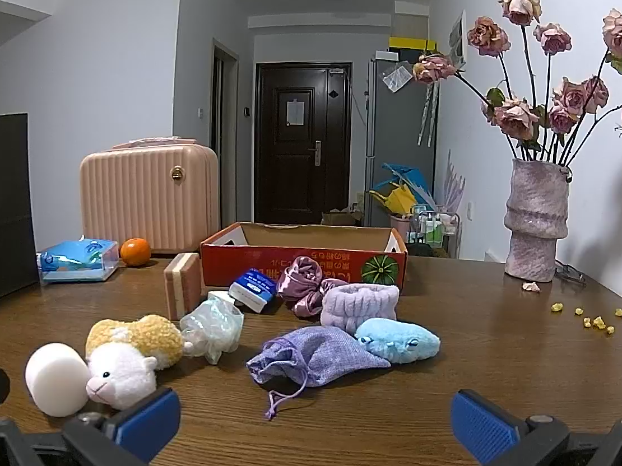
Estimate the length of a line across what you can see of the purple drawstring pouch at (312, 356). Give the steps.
Physical span ~ 5.9 cm
Edges: (300, 328), (325, 384)
Span in the image = sqrt((325 - 300)**2 + (384 - 328)**2) = 61 px
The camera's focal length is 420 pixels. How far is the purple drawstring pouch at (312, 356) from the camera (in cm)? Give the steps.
Distance = focal length * physical span / span in the image = 420 * 5.9 / 61 = 40.6 cm
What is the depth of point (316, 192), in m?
5.078
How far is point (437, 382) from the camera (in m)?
0.403
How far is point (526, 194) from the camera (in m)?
0.716
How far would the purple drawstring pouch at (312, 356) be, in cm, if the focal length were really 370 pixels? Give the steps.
Distance = focal length * physical span / span in the image = 370 * 5.9 / 61 = 35.8 cm
